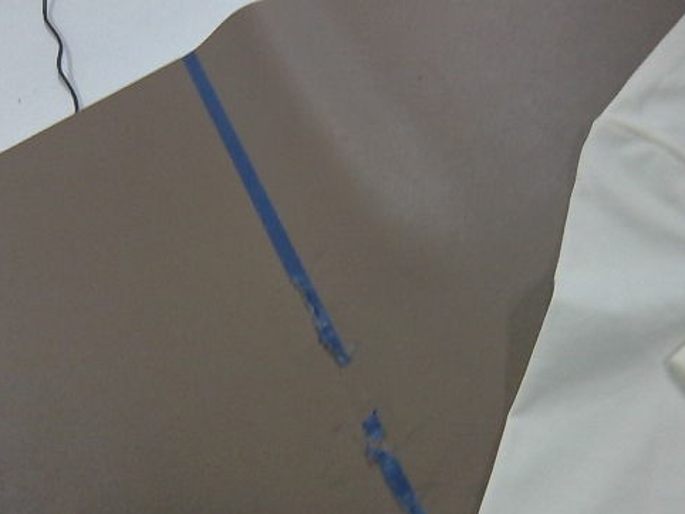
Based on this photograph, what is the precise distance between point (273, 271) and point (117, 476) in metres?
0.14

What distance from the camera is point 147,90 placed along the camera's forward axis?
46.3cm

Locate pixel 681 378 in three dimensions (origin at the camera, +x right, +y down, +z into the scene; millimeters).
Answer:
(156, 56, 301)

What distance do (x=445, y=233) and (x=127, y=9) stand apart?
0.48 metres

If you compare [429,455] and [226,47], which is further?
[226,47]

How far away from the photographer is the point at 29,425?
1.191ft

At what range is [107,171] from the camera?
1.433ft

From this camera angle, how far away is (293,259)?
37.6 cm

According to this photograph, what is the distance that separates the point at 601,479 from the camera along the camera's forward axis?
0.29 metres

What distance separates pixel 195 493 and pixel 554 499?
0.565 feet

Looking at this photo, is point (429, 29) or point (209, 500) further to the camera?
point (429, 29)

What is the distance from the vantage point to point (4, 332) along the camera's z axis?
0.40 metres

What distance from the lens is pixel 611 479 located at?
0.29 m

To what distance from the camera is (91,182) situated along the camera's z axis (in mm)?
435

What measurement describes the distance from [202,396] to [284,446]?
2.15 inches

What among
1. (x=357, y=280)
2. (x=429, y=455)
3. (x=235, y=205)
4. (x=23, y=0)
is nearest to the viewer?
(x=429, y=455)

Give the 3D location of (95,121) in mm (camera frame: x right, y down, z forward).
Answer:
(-169, -93, 460)

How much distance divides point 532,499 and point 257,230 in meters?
0.21

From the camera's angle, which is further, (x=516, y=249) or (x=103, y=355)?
(x=103, y=355)

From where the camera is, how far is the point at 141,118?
0.45 m

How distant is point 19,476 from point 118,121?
0.773 ft

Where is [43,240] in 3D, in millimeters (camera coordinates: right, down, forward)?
(-189, -10, 421)

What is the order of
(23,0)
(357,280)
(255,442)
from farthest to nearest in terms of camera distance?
1. (23,0)
2. (357,280)
3. (255,442)
